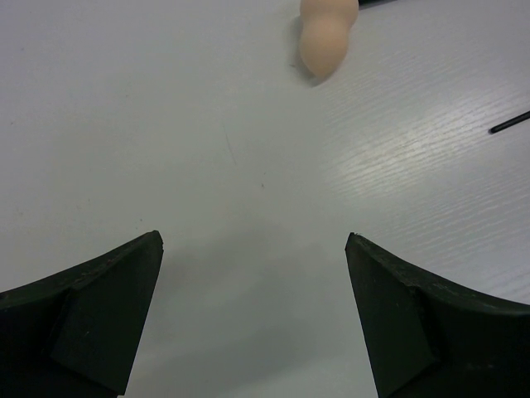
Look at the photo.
Forward gap along the gripper's pointing direction between gripper tips and the peach egg-shaped sponge near (328, 20)? Answer in a sentence.
Answer: Along the tool axis, the peach egg-shaped sponge near (328, 20) sits beyond the tool tip by 14.3cm.
Can you confirm the peach egg-shaped sponge near (328, 20) lies to the right of the end effector?
Answer: yes
